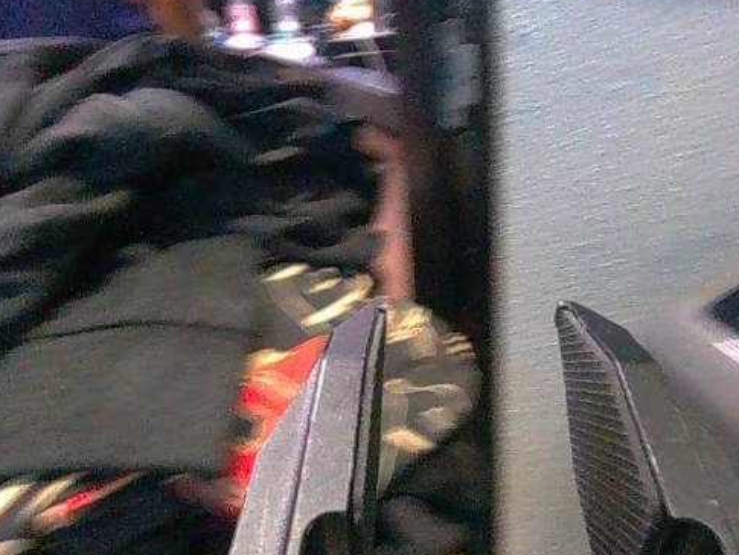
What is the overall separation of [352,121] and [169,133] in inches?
5.07

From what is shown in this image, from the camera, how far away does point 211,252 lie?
10.80 inches

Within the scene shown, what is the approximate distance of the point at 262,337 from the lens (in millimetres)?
252

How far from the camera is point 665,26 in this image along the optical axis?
0.394 m

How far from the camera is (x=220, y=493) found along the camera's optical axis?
0.219 metres

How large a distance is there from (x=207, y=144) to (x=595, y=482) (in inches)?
9.39

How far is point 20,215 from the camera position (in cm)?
24.2

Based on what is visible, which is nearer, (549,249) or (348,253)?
(348,253)

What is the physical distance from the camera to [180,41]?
0.311 meters

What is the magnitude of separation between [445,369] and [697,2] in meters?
0.303

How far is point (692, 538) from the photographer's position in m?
0.066

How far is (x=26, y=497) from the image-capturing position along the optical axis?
0.214m

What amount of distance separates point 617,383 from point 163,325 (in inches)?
7.46

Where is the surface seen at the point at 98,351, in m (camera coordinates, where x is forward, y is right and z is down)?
(0.232, -0.098, 0.026)

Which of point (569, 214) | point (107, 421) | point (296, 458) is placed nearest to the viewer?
point (296, 458)

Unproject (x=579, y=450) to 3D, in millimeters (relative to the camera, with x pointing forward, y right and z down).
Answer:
(96, 33, 27)

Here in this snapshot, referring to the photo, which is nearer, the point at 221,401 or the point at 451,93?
the point at 221,401

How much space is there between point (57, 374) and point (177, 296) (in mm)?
49

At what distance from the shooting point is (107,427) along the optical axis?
215 millimetres

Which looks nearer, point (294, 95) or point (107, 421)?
point (107, 421)

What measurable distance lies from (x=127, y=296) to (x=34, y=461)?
65 mm

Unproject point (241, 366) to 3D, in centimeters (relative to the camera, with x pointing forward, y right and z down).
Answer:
(23.3, -4.7, 3.2)

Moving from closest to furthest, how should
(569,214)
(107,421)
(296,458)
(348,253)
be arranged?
(296,458)
(107,421)
(348,253)
(569,214)
